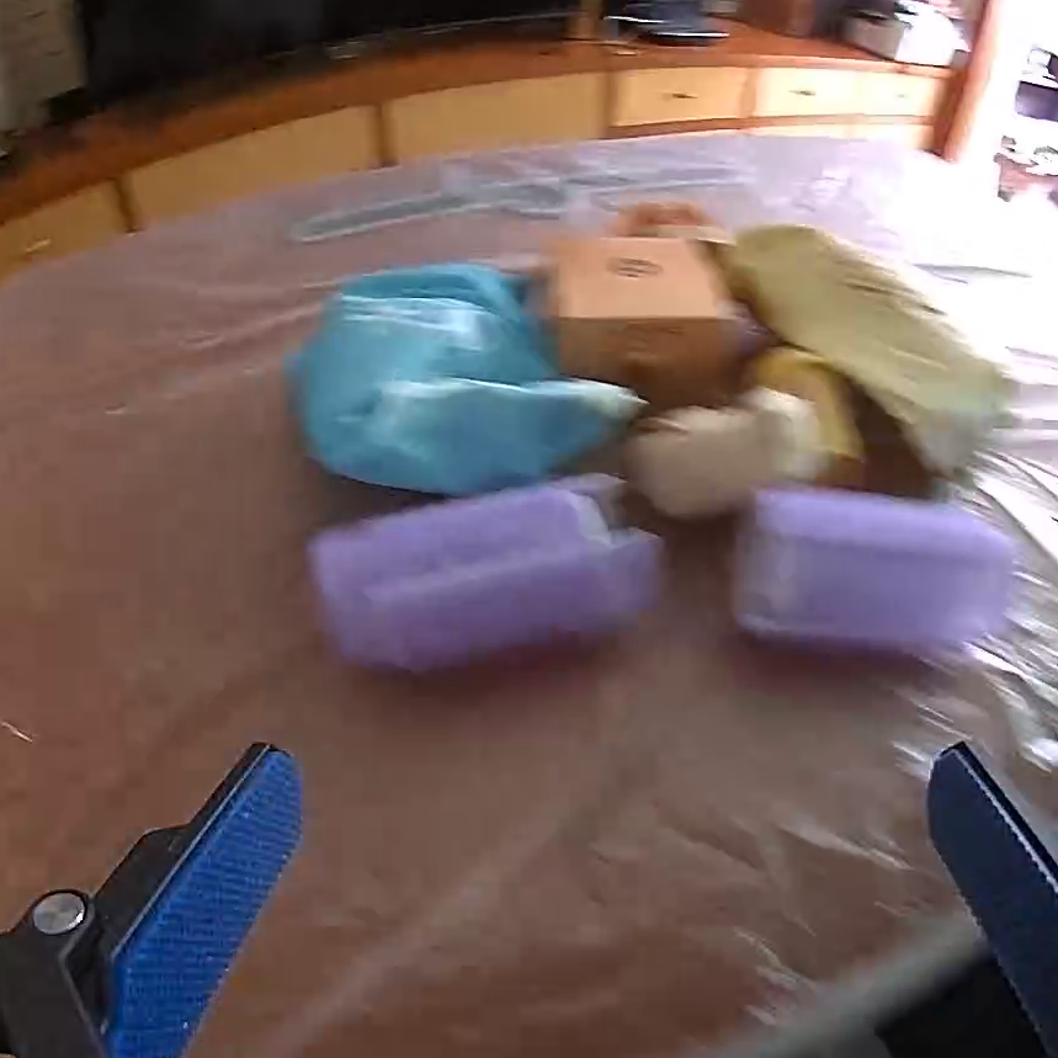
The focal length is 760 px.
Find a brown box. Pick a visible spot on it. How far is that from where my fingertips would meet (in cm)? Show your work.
Where the fingertips would meet: at (609, 746), depth ~ 13.1 cm
Brown box: at (642, 313), depth ~ 22.3 cm
Ahead = object depth - fingertip depth = 22.3 - 13.1 = 9.2 cm
Right of the fingertips ~ 1.0 cm
Down from the fingertips ~ -10.7 cm
Total distance = sqrt(ahead**2 + right**2 + down**2) = sqrt(9.2**2 + 1.0**2 + (-10.7)**2) = 14.1 cm
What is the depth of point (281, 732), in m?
0.17
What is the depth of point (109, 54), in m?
1.07
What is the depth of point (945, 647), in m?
0.19
